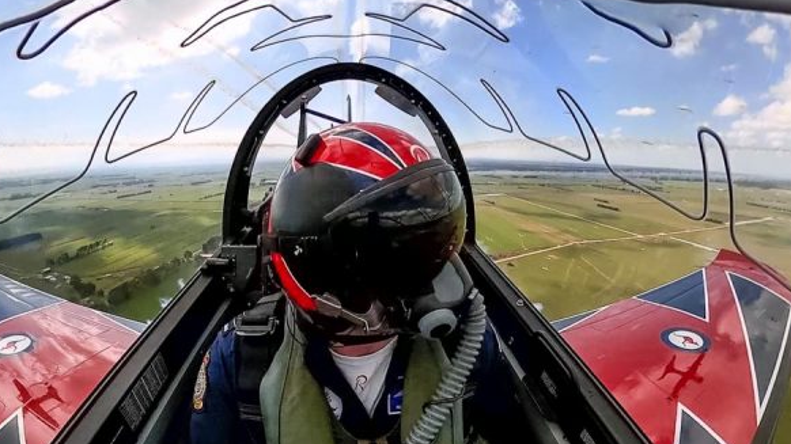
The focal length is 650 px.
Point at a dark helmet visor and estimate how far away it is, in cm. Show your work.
Location: (398, 230)
Opposite edges: (337, 293), (458, 179)
Size in pixels = √((458 - 337)² + (293 - 179)²) = 166 px
True size ≈ 21.1 cm
Distance = focal length · true size / size in pixels = 650 · 21.1 / 166 = 82.6 cm
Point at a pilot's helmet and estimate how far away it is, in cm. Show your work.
Location: (368, 234)
Opposite edges: (333, 128), (401, 329)
Size in pixels = √((401 - 333)² + (329 - 128)²) = 212 px
True size ≈ 27.7 cm
Distance = focal length · true size / size in pixels = 650 · 27.7 / 212 = 84.9 cm
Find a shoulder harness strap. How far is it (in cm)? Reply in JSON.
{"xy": [254, 367], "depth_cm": 95.4}
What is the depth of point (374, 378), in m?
0.937
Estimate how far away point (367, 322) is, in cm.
85.2
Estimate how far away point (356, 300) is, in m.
0.839
